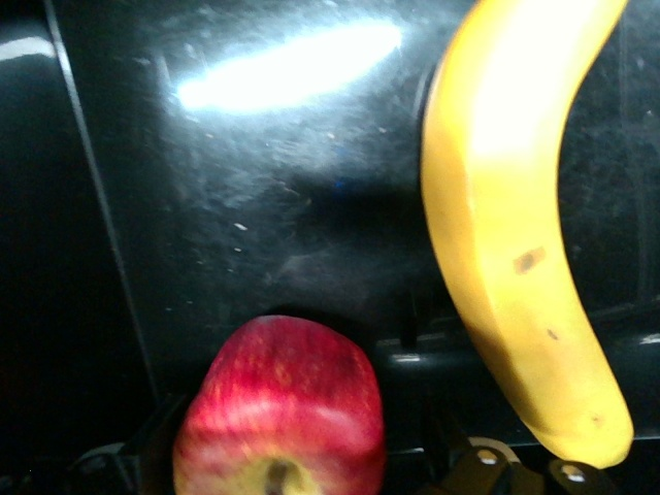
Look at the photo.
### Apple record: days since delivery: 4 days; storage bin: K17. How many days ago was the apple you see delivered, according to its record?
4 days

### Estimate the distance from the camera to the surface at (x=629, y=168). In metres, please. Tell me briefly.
0.147 metres or so.

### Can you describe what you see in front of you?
I see a banana and an apple on a glossy, scuffed surface with a bright reflection of light, and parts of a gripper at the bottom edge.

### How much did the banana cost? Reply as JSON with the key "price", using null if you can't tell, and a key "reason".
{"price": null, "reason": "I can't tell the price from the picture."}

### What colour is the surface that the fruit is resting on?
Shiny black

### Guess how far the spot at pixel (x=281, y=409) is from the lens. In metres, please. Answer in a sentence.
I'd say 0.120 metres.

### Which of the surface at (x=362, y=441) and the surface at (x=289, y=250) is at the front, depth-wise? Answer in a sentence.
The surface at (x=362, y=441) is closer.

